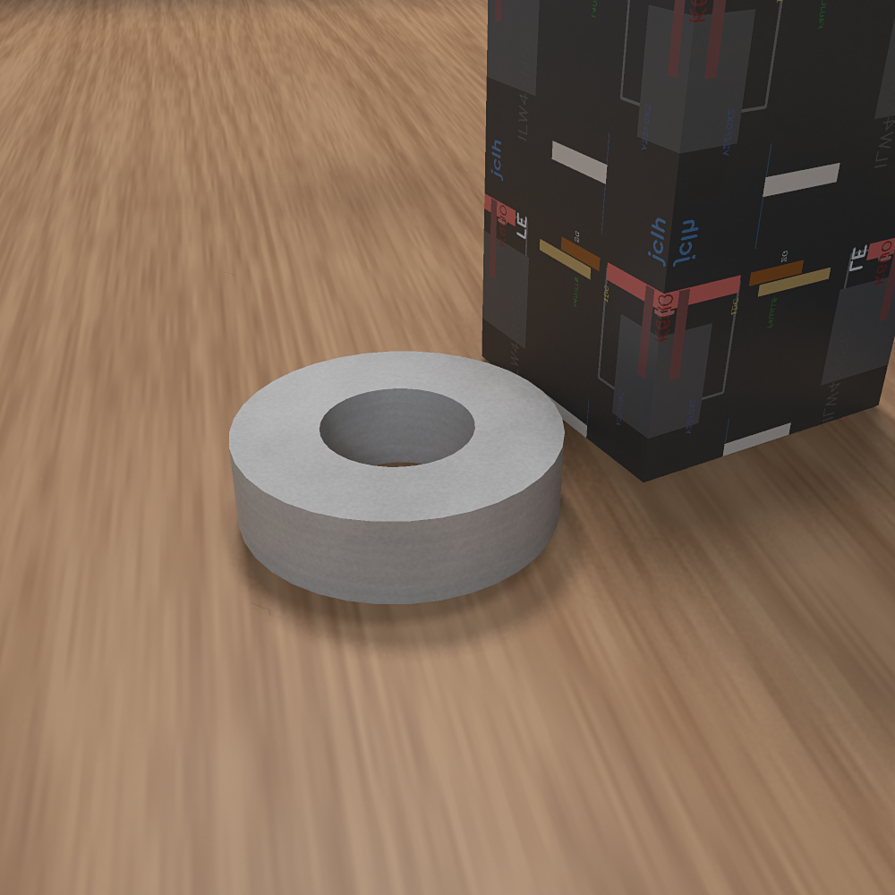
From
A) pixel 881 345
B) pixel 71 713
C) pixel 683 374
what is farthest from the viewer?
pixel 881 345

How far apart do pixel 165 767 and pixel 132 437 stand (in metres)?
0.105

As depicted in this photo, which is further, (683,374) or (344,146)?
(344,146)

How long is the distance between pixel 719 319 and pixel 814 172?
35 millimetres

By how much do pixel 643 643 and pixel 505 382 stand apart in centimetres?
7.0

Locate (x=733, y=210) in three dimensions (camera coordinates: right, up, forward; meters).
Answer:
(0.056, 0.047, 0.215)

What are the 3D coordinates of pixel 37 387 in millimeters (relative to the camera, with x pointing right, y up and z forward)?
(-105, 15, 279)

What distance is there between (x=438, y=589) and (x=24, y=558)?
0.084 m

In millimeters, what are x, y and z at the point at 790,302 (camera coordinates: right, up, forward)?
(74, 31, 235)

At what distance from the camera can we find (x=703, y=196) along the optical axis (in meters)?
0.209

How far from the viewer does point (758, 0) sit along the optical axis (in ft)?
0.636

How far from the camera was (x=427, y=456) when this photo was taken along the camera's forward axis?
0.246 m

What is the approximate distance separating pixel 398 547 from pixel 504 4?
12.5 centimetres

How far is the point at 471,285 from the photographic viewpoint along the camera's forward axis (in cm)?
33.4

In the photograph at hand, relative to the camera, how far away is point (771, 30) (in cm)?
19.8

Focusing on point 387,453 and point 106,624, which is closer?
point 106,624

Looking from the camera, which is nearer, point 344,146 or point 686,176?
point 686,176

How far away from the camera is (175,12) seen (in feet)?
2.396

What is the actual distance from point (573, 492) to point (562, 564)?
26mm

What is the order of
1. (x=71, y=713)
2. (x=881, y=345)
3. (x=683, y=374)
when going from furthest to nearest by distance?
(x=881, y=345)
(x=683, y=374)
(x=71, y=713)

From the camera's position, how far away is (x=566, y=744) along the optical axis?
0.575 feet

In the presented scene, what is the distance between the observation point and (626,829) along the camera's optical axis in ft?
0.528

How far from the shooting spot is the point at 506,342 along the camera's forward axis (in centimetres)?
27.8
